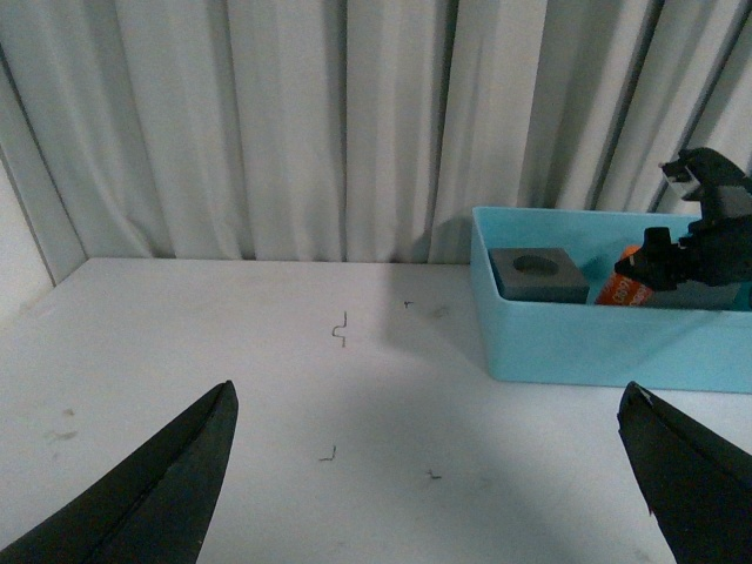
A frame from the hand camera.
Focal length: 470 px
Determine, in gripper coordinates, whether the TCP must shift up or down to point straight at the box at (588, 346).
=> down
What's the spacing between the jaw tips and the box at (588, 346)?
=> approx 393 mm
